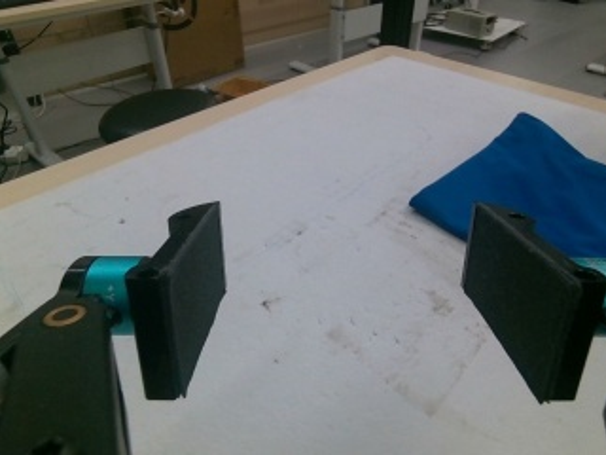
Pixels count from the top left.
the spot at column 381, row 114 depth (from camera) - 50.0 centimetres
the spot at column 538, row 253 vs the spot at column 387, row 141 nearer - the spot at column 538, row 253
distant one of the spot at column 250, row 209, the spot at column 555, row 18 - the spot at column 555, row 18
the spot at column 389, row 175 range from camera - 39.7 centimetres
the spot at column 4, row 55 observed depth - 138.1 centimetres
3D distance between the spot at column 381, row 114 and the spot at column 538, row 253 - 44.8 centimetres
